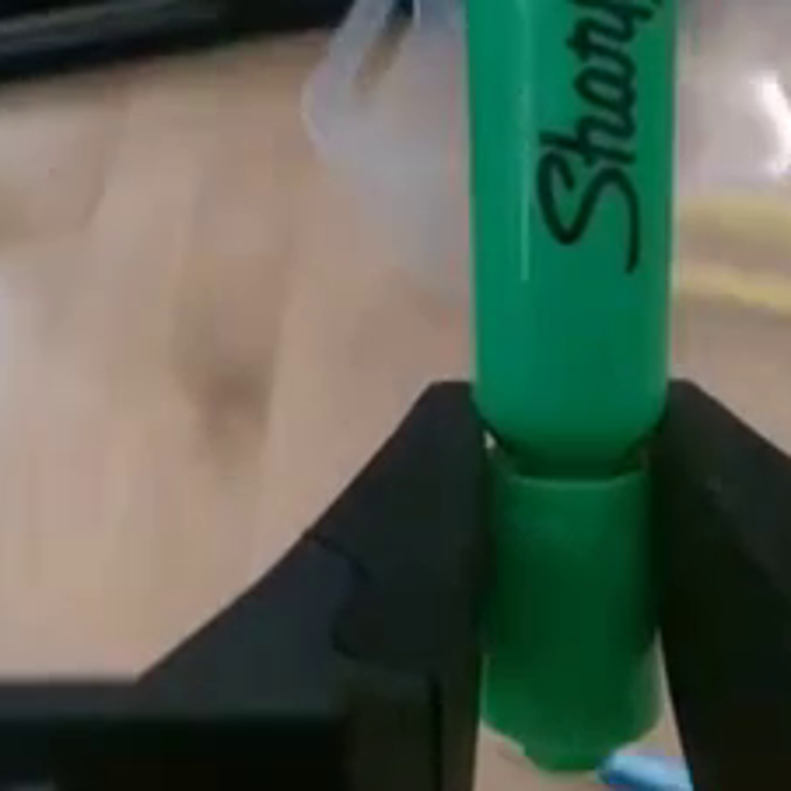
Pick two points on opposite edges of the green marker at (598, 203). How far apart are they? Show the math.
True size ≈ 1.7 cm
Edge pixels: (472, 205), (675, 202)
Size in the image = √((675 − 472)² + (205 − 202)²) = 203 px
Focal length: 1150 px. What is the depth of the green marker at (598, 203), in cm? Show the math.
Distance = focal length × true size ÷ size in the image = 1150 × 1.7 ÷ 203 = 9.6 cm
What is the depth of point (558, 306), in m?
0.092
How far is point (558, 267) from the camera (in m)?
0.092
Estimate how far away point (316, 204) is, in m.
0.453
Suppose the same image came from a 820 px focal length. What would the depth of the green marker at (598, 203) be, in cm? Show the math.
Distance = focal length × true size ÷ size in the image = 820 × 1.7 ÷ 203 = 6.9 cm
